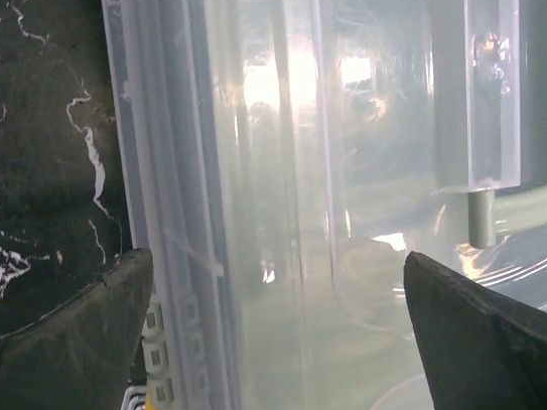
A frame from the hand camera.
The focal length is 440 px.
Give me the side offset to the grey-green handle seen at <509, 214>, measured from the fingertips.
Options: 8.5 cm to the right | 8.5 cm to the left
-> 8.5 cm to the right
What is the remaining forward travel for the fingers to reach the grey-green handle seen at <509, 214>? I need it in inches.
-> 0.7 in.
